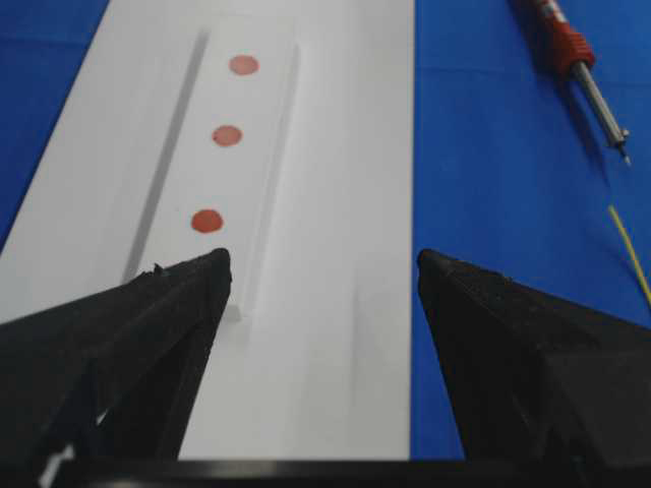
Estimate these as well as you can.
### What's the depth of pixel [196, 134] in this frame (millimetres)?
About 391 millimetres from the camera.

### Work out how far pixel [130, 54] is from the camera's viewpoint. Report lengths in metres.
Approximately 0.460 metres.

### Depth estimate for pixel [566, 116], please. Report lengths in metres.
Close to 0.436 metres.

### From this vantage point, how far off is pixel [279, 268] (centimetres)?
Maybe 37.1 centimetres.

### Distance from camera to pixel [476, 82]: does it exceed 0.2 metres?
yes

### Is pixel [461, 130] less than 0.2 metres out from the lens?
no

